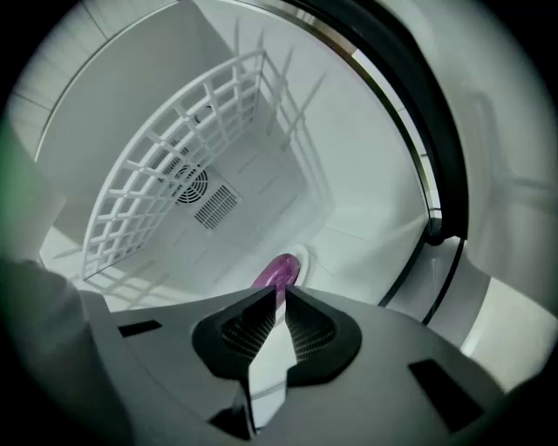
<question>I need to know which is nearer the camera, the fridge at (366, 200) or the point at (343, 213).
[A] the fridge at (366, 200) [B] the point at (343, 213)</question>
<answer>[A] the fridge at (366, 200)</answer>
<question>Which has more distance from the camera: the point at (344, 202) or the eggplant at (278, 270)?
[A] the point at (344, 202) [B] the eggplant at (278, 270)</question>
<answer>[A] the point at (344, 202)</answer>
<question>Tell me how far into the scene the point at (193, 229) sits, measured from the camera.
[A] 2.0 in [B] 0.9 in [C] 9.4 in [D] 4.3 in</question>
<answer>[C] 9.4 in</answer>
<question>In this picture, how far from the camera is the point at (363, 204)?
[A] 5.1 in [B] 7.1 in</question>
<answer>[B] 7.1 in</answer>
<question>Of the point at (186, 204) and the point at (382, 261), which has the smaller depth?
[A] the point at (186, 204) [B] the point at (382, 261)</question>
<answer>[B] the point at (382, 261)</answer>
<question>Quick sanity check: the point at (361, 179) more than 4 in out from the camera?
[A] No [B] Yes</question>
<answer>[B] Yes</answer>
